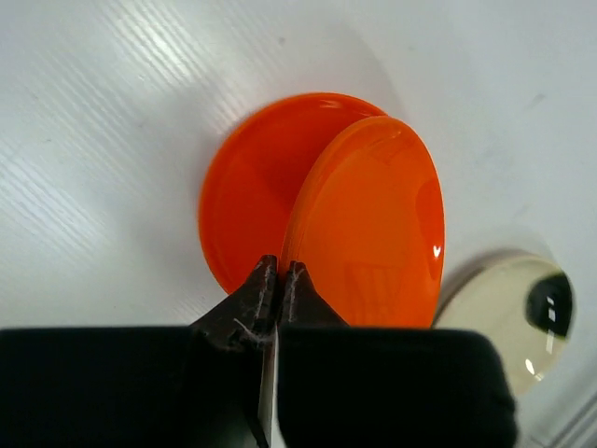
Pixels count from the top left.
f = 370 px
The gripper tips — how far from the orange plate seen at (257, 172)?
[A] 12.7 cm
[B] 18.1 cm
[C] 8.9 cm
Answer:
[C] 8.9 cm
